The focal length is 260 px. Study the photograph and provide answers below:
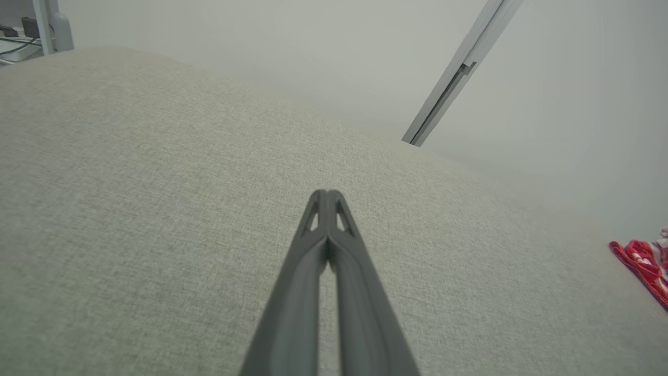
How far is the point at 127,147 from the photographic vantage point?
0.20m

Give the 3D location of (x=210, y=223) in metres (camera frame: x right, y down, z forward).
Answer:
(-0.087, 0.030, 0.180)

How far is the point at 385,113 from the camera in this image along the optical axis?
70.3 cm

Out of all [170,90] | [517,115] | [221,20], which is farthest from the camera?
[517,115]

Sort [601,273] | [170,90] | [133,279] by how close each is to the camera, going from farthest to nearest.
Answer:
[601,273] > [170,90] > [133,279]

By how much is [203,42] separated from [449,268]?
0.73 m

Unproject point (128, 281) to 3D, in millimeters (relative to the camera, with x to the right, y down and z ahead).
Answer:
(-114, 56, 137)

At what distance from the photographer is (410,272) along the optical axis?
0.687 feet

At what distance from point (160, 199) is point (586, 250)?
54.3 cm

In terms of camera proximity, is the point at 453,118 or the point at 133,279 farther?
the point at 453,118

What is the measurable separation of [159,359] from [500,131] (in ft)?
2.76

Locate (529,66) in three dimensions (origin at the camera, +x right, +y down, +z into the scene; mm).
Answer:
(479, -279, 604)

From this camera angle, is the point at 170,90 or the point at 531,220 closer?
the point at 170,90

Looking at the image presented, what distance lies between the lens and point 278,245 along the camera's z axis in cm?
18.6

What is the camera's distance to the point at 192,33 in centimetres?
62.1

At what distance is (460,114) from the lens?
69.3 cm

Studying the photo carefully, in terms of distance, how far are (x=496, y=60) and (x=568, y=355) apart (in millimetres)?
626

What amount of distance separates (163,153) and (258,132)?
98mm

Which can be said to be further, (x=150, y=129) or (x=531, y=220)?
(x=531, y=220)

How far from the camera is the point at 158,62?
14.07 inches

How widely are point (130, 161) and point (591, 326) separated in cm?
45.1

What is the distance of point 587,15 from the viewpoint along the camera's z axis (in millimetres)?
527

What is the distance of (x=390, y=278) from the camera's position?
19.8 cm
